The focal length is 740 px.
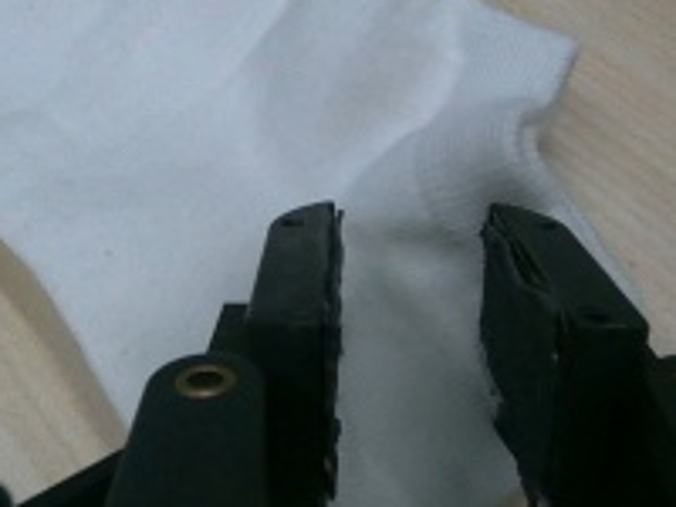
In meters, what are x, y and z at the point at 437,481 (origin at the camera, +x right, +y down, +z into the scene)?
(0.012, 0.027, 0.089)

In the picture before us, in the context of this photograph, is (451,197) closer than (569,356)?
No

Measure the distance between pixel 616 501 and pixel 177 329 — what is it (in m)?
0.058

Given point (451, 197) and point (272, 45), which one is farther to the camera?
point (272, 45)

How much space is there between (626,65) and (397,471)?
0.089 meters

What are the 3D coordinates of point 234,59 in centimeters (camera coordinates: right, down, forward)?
(-1.8, -3.5, 13.0)

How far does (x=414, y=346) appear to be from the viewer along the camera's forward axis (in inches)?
3.73

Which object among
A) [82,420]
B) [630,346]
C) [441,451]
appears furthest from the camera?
[82,420]

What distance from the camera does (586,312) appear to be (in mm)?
71

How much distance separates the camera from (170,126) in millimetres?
123

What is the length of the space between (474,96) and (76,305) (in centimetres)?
6.5

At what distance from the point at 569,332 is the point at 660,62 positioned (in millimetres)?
86

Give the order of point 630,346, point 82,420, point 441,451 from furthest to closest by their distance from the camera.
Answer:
point 82,420
point 441,451
point 630,346

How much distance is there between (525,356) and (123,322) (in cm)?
5.4

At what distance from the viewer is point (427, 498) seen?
8.8 centimetres

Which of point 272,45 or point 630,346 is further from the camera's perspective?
point 272,45

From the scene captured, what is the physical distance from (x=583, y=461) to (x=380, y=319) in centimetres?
3.3

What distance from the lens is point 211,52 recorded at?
131 millimetres

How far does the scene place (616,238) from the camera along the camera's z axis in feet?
0.394

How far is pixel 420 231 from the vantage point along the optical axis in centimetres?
9.9

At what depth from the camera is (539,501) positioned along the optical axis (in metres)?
0.074

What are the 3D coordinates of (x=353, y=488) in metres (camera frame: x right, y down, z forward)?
(0.002, 0.028, 0.089)

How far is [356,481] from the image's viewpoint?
0.292ft
